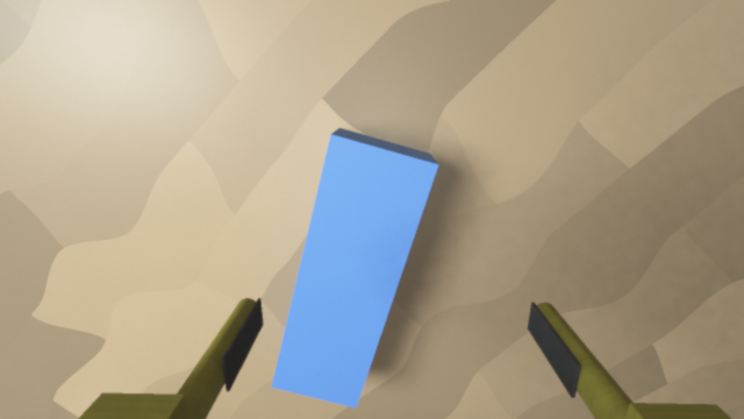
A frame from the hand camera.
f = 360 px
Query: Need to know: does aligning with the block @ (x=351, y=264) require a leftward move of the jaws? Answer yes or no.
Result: Yes
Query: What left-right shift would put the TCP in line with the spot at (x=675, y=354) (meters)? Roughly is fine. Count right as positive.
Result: 0.18
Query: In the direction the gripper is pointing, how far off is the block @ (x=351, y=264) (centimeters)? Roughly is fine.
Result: 6
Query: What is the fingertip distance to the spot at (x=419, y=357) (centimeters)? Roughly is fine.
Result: 13
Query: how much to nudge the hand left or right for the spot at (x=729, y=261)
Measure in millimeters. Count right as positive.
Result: 192
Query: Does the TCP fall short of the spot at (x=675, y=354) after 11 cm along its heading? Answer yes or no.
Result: No
